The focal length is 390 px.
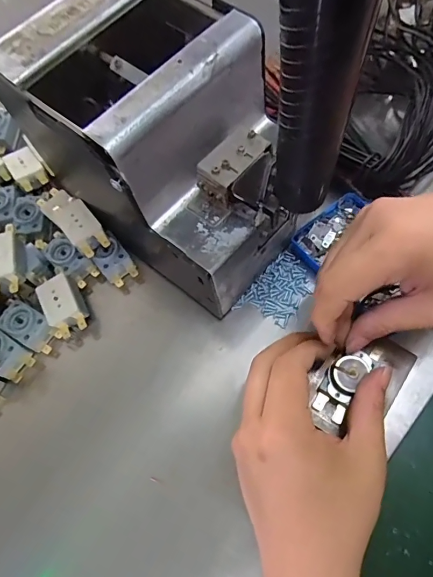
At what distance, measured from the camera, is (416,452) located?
273mm

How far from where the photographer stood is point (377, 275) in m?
0.194

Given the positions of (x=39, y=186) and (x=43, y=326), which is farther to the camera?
(x=39, y=186)

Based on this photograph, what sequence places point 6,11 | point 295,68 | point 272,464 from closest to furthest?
point 295,68
point 272,464
point 6,11

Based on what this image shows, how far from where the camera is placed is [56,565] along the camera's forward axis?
320 mm

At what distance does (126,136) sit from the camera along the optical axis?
0.213 meters

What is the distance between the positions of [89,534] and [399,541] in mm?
259

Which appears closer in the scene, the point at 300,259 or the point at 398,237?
the point at 398,237

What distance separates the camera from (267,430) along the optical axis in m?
0.201

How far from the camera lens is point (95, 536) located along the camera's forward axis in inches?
13.43

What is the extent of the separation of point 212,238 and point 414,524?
0.792 ft

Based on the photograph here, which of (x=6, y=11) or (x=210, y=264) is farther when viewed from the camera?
(x=6, y=11)

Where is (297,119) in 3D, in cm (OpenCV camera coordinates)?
(4.1, -8.3, 19.7)

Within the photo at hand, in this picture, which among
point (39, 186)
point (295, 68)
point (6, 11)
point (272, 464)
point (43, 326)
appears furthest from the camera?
point (6, 11)

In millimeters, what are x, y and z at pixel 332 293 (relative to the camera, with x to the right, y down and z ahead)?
(62, 3, 203)

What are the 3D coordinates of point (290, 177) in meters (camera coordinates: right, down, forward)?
(0.043, -0.062, 0.224)

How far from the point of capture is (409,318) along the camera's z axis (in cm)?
22.3

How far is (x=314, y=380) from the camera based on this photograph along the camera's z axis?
25.8cm

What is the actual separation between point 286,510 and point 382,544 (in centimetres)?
10.7

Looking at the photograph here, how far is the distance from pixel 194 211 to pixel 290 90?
0.101 m

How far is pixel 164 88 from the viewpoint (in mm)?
221

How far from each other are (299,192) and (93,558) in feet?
1.134

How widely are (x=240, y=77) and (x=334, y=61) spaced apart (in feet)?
0.334
